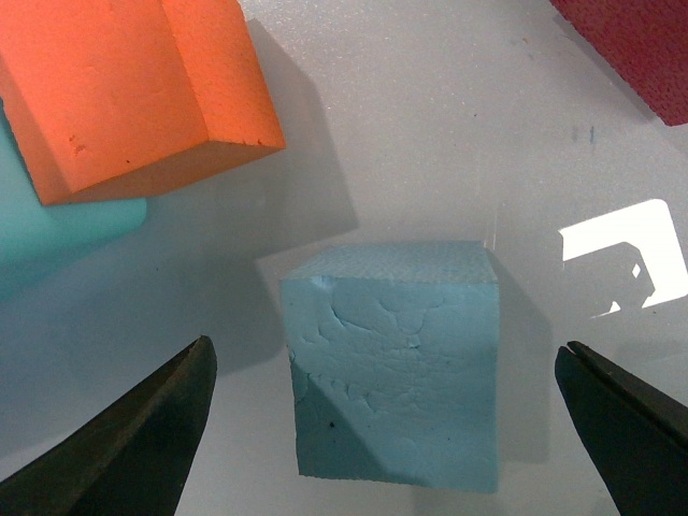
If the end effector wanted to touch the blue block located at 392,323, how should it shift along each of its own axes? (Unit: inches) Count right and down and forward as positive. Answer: +0.1, -0.1, +0.4
